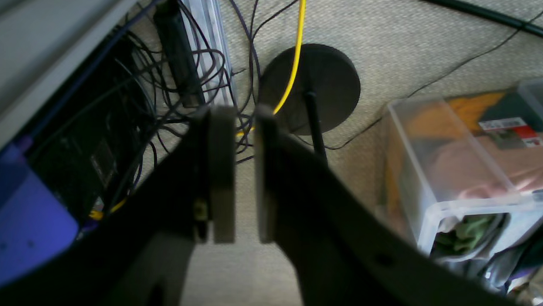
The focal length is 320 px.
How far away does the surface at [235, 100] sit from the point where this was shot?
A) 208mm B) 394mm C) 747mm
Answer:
C)
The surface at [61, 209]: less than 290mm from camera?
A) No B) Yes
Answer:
B)
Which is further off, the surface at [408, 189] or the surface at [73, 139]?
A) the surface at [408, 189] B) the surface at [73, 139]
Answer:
A)
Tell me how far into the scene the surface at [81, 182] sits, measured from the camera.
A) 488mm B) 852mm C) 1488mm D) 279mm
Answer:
A)
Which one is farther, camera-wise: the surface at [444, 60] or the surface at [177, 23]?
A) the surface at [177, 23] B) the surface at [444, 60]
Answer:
B)
